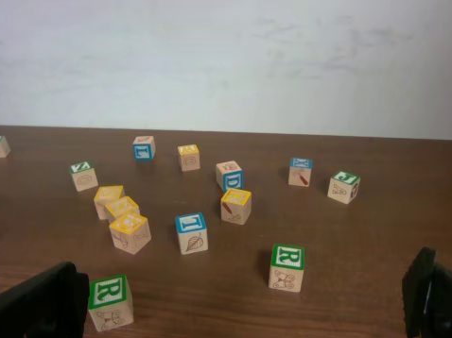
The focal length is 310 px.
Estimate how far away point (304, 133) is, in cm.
61.8
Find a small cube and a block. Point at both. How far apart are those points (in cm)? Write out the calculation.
Small cube: at (344, 180), depth ≈ 41.3 cm
Block: at (286, 261), depth ≈ 28.6 cm
Difference in the image plane ≈ 12.4 cm
Depth difference = 41.3 - 28.6 = 12.7 cm
Distance = √(difference in the image plane² + depth difference²) = √(12.4² + 12.7²) = 17.7 cm
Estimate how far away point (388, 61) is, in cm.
53.5
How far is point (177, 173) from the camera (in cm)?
48.9
